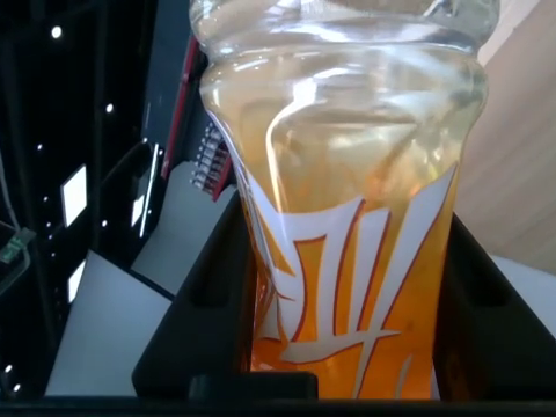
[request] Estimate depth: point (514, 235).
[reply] From the lens, point (514, 235) is about 0.257 m away.
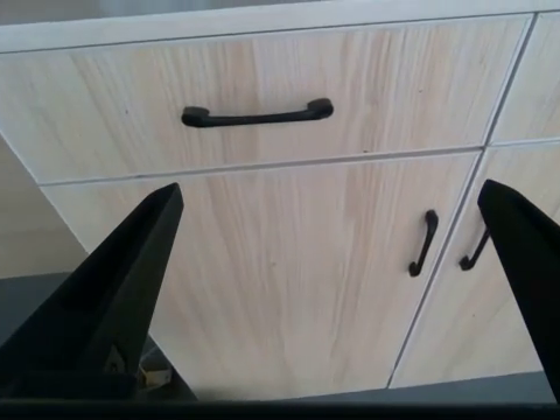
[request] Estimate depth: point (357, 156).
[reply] From the lens, point (357, 156) is about 0.379 m away.
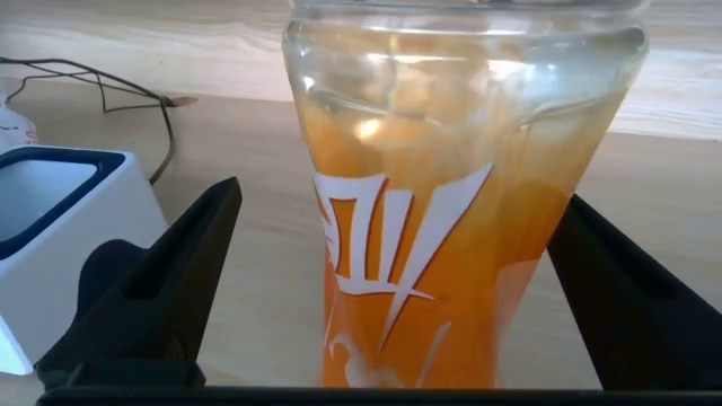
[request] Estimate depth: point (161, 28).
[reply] From the lens, point (161, 28) is about 0.530 m away.
